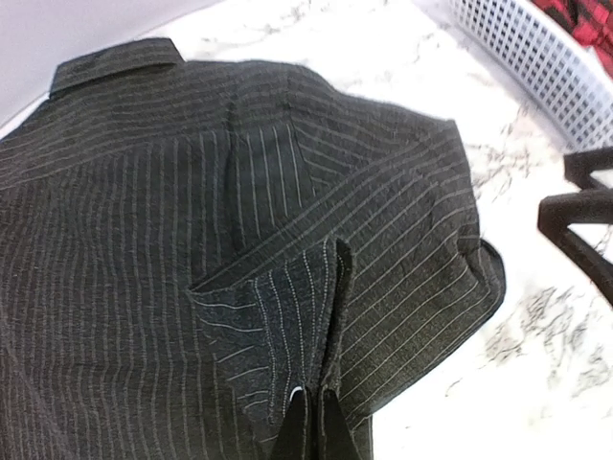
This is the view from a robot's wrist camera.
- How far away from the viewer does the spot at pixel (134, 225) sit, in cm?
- Approximately 22.8 cm
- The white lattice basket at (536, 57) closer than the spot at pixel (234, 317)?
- No
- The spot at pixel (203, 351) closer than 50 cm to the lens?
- Yes
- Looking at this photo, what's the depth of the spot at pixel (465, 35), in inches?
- Approximately 12.6 in
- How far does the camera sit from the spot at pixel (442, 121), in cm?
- Approximately 26.6 cm
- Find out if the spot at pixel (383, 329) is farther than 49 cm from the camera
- No
